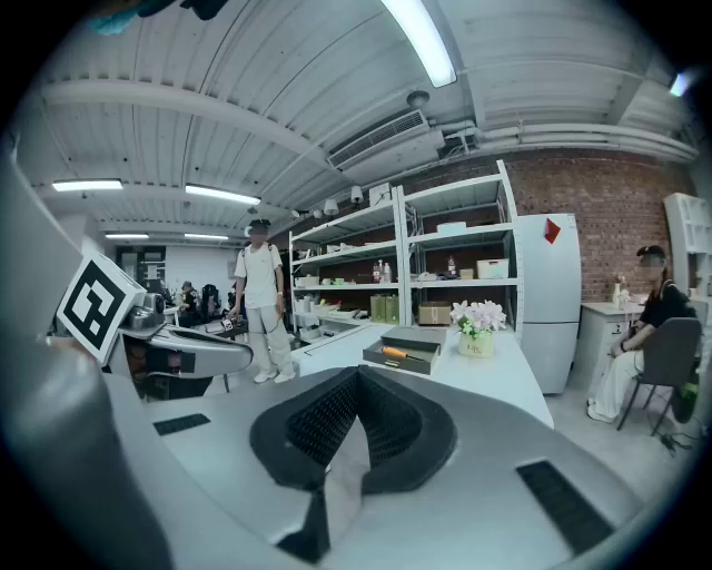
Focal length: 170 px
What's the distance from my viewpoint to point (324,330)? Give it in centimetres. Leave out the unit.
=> 209.2
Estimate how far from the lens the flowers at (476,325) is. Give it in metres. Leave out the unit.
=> 0.437
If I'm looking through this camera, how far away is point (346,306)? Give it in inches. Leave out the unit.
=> 111.8
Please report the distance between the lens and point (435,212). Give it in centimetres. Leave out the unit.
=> 186.8
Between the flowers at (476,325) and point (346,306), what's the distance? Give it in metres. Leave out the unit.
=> 2.474
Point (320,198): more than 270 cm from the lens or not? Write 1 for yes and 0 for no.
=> 1
